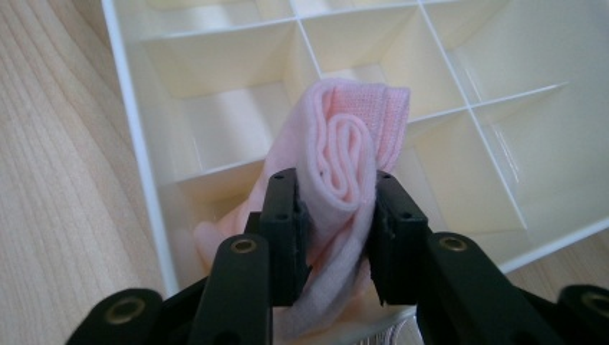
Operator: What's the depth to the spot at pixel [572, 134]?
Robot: About 158mm.
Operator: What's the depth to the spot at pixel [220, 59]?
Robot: About 142mm.
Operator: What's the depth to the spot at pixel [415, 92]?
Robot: About 170mm.
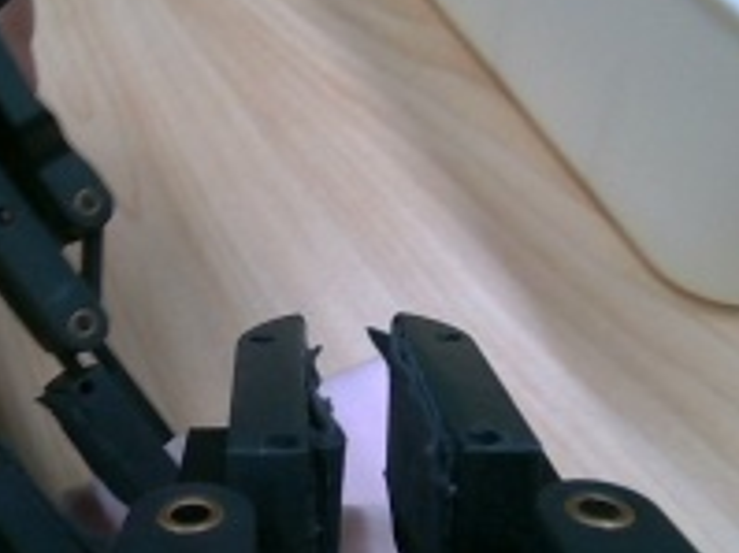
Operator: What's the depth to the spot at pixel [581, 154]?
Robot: About 243mm.
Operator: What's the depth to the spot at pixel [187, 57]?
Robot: About 283mm.
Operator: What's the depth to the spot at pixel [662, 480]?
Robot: About 189mm.
